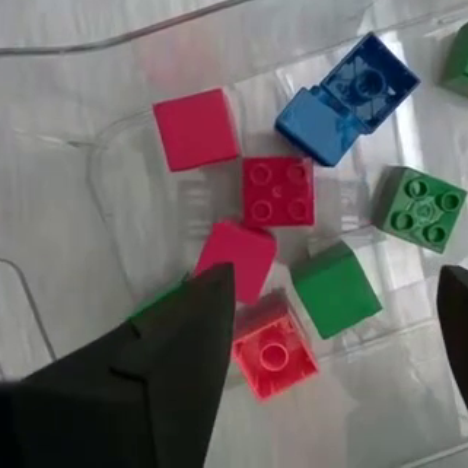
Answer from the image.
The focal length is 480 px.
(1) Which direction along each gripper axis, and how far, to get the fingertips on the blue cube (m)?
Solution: right 0.012 m; up 0.027 m; forward 0.115 m
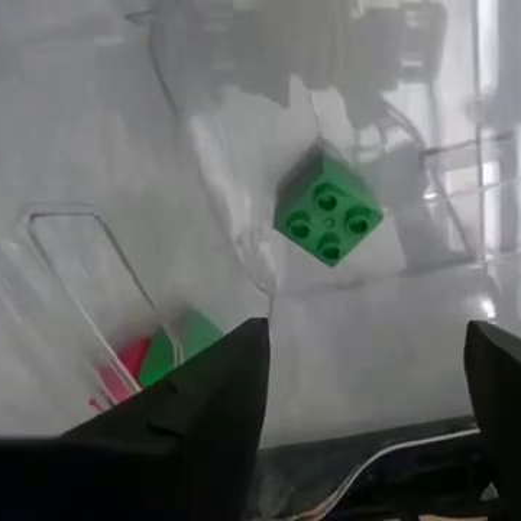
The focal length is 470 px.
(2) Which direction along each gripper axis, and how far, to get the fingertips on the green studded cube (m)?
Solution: left 0.009 m; up 0.005 m; forward 0.091 m
